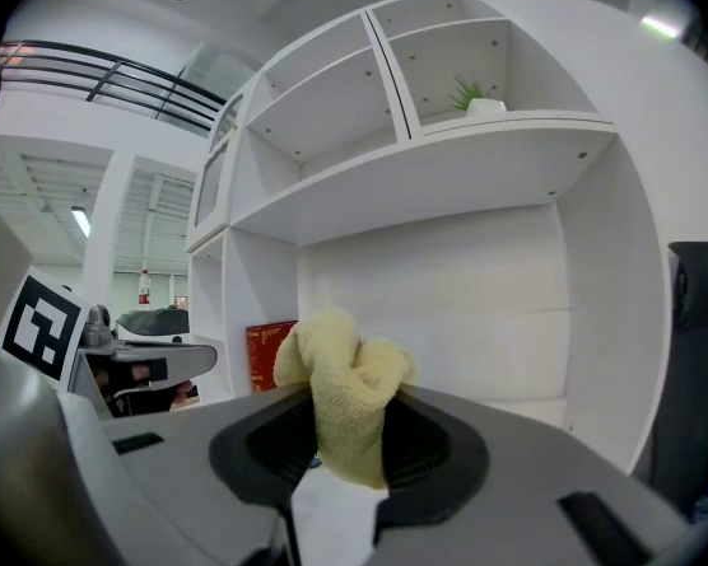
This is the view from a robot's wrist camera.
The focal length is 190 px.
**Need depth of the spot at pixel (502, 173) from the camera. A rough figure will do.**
about 9 inches

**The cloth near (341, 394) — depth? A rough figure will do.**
about 3 inches

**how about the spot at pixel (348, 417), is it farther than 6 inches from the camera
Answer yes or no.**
no

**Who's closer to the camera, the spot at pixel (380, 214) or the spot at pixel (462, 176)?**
the spot at pixel (462, 176)

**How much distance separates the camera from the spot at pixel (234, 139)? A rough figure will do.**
about 16 inches

